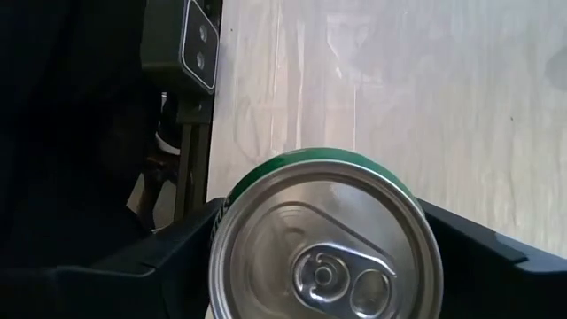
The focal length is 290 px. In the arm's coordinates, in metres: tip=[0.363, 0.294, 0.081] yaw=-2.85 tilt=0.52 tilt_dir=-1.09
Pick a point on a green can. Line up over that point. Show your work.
Green can: at (327, 238)
Going straight down, the gripper lands at: (316, 209)
Gap right in the image ≈ 0.003 m
Gap up in the image ≈ -0.006 m
Image right, in the arm's axes = (cos(yaw), sin(yaw)) = (cos(-2.85), sin(-2.85)) = (-0.958, -0.287)
Image up, in the arm's axes = (-sin(yaw), cos(yaw)) = (0.287, -0.958)
Move = gap right * image right + gap up * image up = 0.003 * (-0.958, -0.287) + (-0.006) * (0.287, -0.958) = (-0.005, 0.005) m
Goal = tip + move = (0.363, 0.294) + (-0.005, 0.005) = (0.358, 0.299) m
Distance to move = sqrt((-0.005)^2 + 0.005^2) = 0.007 m
Lined up before the move (within 0.02 m)? 0.007 < 0.02, so yes
